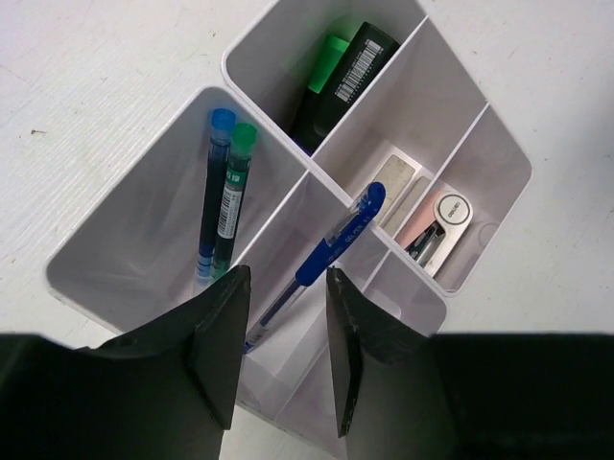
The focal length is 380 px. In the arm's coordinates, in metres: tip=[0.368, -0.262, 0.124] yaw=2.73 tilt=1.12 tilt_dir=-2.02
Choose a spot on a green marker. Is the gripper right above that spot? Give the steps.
Green marker: at (244, 134)
Where the gripper would land: (281, 295)
Offset right in the picture ~ -0.018 m
Offset up in the picture ~ 0.056 m
Picture right, in the arm's axes = (cos(yaw), sin(yaw)) = (cos(2.73), sin(2.73)) = (-0.916, 0.400)
Picture up, in the arm's axes = (-sin(yaw), cos(yaw)) = (-0.400, -0.916)
Move = offset right * picture right + offset up * picture up = -0.018 * (-0.916, 0.400) + 0.056 * (-0.400, -0.916) = (-0.006, -0.058) m
New position = tip + move = (0.368, -0.262) + (-0.006, -0.058) = (0.362, -0.320) m
Distance to move = sqrt((-0.006)**2 + (-0.058)**2) = 0.058 m
Lined up (within 0.02 m)? 0.058 >= 0.02, so no
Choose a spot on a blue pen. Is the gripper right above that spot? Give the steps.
Blue pen: at (366, 208)
Where the gripper would land: (281, 295)
Offset right in the picture ~ 0.031 m
Offset up in the picture ~ 0.027 m
Picture right, in the arm's axes = (cos(yaw), sin(yaw)) = (cos(2.73), sin(2.73)) = (-0.916, 0.400)
Picture up, in the arm's axes = (-sin(yaw), cos(yaw)) = (-0.400, -0.916)
Move = offset right * picture right + offset up * picture up = 0.031 * (-0.916, 0.400) + 0.027 * (-0.400, -0.916) = (-0.039, -0.012) m
New position = tip + move = (0.368, -0.262) + (-0.039, -0.012) = (0.329, -0.274) m
Distance to move = sqrt((-0.039)**2 + (-0.012)**2) = 0.041 m
Lined up (within 0.02 m)? 0.041 >= 0.02, so no
